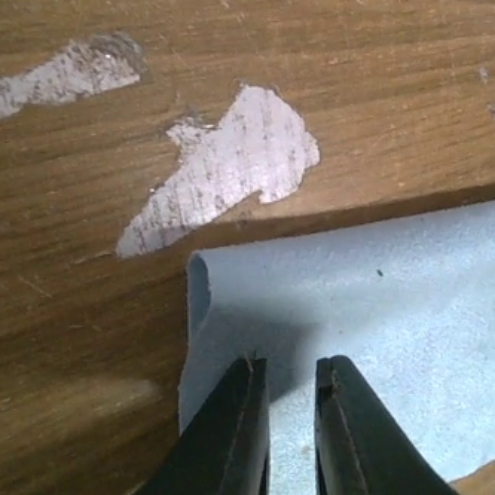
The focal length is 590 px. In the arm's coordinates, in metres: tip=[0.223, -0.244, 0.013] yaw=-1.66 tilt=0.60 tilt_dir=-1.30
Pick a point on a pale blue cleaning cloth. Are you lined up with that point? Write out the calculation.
Pale blue cleaning cloth: at (473, 312)
Going straight down, the gripper lands at: (281, 385)
Offset right in the image ~ 0.046 m
Offset up in the image ~ 0.001 m
Image right, in the arm's axes = (cos(yaw), sin(yaw)) = (cos(-1.66), sin(-1.66)) = (-0.089, -0.996)
Image up, in the arm's axes = (-sin(yaw), cos(yaw)) = (0.996, -0.089)
Move = offset right * image right + offset up * image up = 0.046 * (-0.089, -0.996) + 0.001 * (0.996, -0.089) = (-0.003, -0.046) m
Goal = tip + move = (0.223, -0.244) + (-0.003, -0.046) = (0.220, -0.290) m
Distance to move = sqrt((-0.003)**2 + (-0.046)**2) = 0.046 m
Lined up (within 0.02 m)? 0.046 >= 0.02, so no
